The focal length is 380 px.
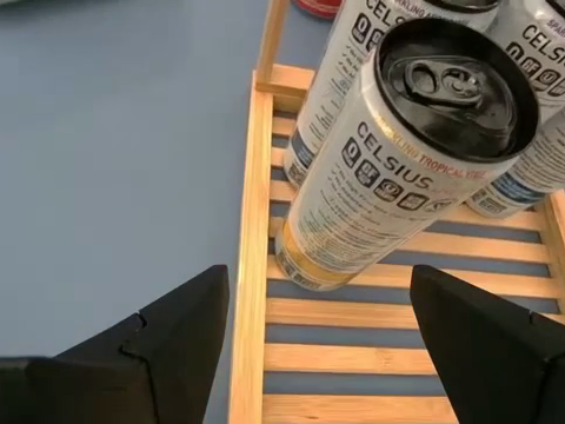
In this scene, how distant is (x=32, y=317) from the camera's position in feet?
0.65

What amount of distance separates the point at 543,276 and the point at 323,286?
0.587 feet

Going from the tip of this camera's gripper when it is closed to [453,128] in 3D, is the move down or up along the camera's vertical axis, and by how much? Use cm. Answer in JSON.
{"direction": "up", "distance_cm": 4.2}

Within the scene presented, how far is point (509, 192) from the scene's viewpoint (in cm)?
25.8

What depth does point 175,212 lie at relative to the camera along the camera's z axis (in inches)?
9.41

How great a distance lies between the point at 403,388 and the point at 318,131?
0.509 ft

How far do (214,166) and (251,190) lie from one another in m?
0.04

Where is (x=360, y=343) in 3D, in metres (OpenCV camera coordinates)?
(0.046, 0.078, 0.224)

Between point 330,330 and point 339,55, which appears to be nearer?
point 339,55

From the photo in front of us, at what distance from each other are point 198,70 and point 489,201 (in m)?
0.24

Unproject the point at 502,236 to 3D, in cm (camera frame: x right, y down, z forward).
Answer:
(16.3, 1.8, 28.1)

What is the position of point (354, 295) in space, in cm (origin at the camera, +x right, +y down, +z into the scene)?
(4.5, 5.1, 23.5)

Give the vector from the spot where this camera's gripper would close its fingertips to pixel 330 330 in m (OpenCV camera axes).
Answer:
(0.017, 0.050, 0.114)

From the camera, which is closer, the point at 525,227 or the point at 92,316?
the point at 92,316

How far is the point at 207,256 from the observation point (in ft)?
0.76

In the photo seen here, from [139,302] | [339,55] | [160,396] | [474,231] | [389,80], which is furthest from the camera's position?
[474,231]

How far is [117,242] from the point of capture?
223 mm

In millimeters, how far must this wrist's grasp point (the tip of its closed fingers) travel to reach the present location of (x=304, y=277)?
93

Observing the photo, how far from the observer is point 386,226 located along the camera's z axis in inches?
5.08

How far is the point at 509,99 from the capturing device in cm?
10.9

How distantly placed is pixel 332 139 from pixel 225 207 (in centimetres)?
13.2

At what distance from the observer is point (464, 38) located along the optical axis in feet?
0.38

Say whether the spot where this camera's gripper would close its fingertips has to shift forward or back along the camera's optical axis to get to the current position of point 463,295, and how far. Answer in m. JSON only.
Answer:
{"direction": "back", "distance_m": 0.027}

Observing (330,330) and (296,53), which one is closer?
(330,330)

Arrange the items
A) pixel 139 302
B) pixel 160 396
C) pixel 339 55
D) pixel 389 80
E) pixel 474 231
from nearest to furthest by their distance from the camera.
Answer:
pixel 160 396, pixel 389 80, pixel 339 55, pixel 139 302, pixel 474 231

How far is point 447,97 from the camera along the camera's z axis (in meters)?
0.10

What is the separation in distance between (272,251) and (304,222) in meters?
0.08
